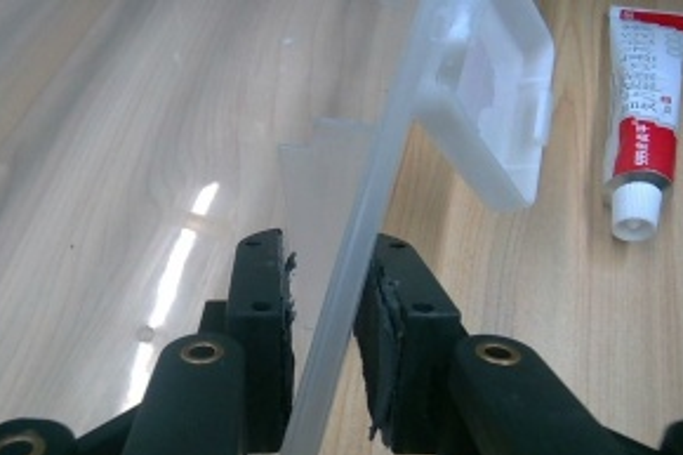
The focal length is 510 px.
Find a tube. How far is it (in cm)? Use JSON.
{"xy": [651, 34], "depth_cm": 22.0}
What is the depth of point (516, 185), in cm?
13.6
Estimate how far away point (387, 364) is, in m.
0.084
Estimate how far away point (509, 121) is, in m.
0.147
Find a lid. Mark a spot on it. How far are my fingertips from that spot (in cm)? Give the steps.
Where the fingertips would meet: at (330, 292), depth ≈ 11.2 cm
Lid: at (637, 201), depth ≈ 17.6 cm
Forward = object depth - fingertip depth = 17.6 - 11.2 = 6.4 cm
Right of the fingertips ≈ 11.2 cm
Down from the fingertips ≈ -3.0 cm
Distance = sqrt(forward^2 + right^2 + down^2) = sqrt(6.4^2 + 11.2^2 + (-3.0)^2) = 13.2 cm
